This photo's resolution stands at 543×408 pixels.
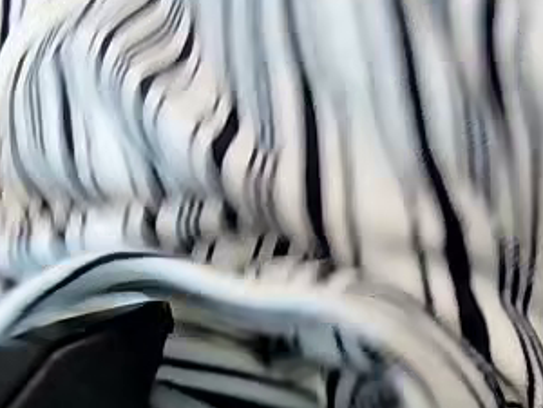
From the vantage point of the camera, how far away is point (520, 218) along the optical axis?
0.091 metres

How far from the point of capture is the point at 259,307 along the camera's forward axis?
0.297 ft

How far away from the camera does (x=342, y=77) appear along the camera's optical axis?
0.108 meters

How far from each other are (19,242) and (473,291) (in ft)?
0.301

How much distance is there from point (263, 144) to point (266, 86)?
1.4 cm

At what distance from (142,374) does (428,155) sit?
62 millimetres

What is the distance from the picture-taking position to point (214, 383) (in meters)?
0.096

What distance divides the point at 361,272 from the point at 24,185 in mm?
84

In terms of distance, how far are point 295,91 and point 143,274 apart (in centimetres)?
4.7

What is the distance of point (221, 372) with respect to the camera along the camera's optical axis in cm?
9.7

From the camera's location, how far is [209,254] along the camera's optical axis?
0.113 metres

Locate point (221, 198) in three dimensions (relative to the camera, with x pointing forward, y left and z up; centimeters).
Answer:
(11.6, 1.0, 0.1)

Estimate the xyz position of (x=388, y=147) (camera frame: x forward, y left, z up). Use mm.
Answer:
(101, -21, 10)

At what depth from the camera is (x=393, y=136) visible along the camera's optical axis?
0.101 metres

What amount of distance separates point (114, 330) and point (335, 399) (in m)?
0.036

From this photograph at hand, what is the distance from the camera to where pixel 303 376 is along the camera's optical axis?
0.304ft

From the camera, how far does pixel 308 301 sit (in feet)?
0.282

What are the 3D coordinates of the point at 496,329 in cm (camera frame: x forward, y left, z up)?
(8.6, -3.8, -2.1)
